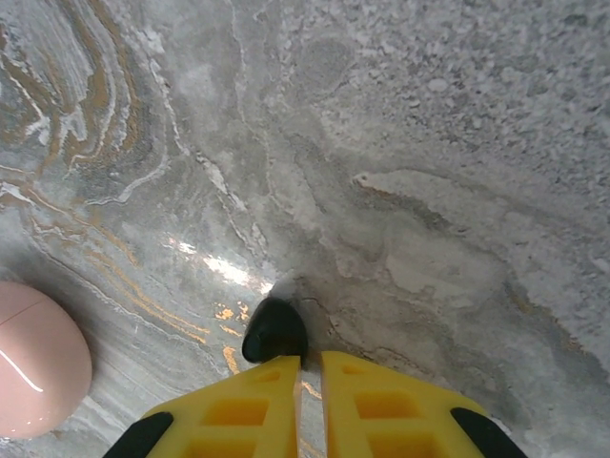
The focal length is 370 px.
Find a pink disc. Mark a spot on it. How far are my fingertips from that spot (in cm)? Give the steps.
Where the fingertips would meet: at (310, 370), depth: about 9.4 cm
Pink disc: at (38, 367), depth: about 10.0 cm
Forward = object depth - fingertip depth = 10.0 - 9.4 = 0.6 cm
Right of the fingertips: about -7.4 cm
Down from the fingertips: about 0.2 cm
Straight-line distance = sqrt(forward^2 + right^2 + down^2) = sqrt(0.6^2 + (-7.4)^2 + 0.2^2) = 7.4 cm
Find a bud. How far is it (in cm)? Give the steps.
Location: (274, 331)
Edge pixels: (246, 328), (307, 334)
Span in pixels = sqrt((307 - 246)^2 + (334 - 328)^2) = 61 px
True span: about 1.5 cm
Distance from the camera = focal length * true span / span in pixels = 370 * 1.5 / 61 = 9.1 cm
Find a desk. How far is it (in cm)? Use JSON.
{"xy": [429, 143], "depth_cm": 7.6}
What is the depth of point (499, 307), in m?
0.081
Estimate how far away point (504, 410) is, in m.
0.087
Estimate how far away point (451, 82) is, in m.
0.071
